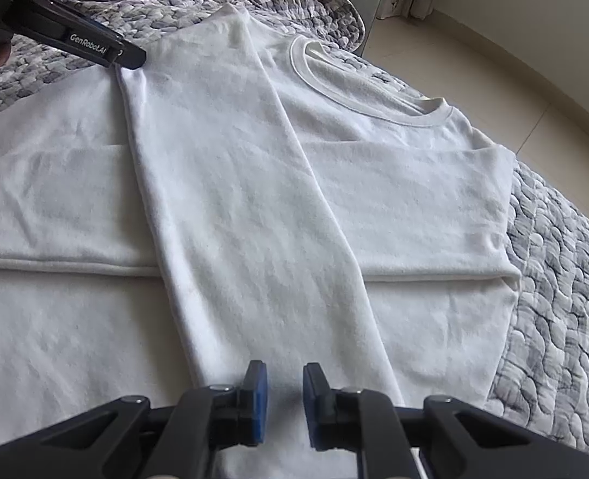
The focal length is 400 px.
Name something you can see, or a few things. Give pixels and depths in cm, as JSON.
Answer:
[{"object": "white long-sleeved shirt", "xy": [257, 195], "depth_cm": 22.5}]

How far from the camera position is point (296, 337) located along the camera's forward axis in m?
0.17

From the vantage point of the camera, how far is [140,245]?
7.52 inches

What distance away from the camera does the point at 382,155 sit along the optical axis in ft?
0.90

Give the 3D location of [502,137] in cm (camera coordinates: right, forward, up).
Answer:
(73.0, 125.9, 36.9)

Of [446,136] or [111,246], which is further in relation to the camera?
[446,136]

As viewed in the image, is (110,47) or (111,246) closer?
(111,246)

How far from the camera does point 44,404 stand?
13.9 centimetres

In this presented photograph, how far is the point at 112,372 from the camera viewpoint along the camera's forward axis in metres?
0.16

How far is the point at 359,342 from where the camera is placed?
17.6cm

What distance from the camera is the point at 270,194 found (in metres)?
0.23

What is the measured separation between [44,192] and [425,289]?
22.2 cm

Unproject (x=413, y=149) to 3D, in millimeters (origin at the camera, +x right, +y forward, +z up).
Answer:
(88, 287, 67)

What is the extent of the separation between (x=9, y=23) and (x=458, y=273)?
11.63 inches

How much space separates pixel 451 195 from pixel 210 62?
0.696 feet

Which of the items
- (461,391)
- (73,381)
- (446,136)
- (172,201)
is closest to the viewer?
(73,381)

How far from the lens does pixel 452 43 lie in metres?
1.73

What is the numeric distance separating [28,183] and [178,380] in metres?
0.15
